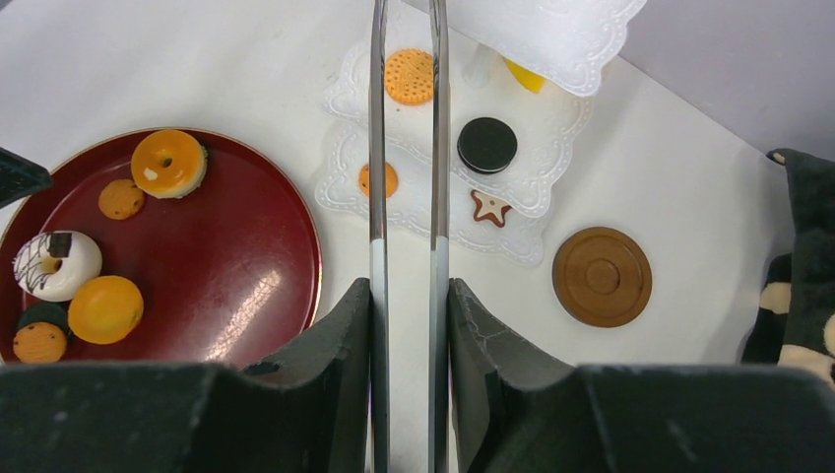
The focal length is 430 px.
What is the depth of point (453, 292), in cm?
12.6
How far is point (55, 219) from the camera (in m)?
0.42
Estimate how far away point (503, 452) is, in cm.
6.0
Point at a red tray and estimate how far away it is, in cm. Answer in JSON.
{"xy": [216, 250], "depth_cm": 43.4}
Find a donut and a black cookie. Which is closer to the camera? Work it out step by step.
Donut: pixel (56, 263), depth ≈ 39.3 cm
Black cookie: pixel (488, 137), depth ≈ 32.8 cm
Comparison: 32.8 < 39.3
Closer: black cookie
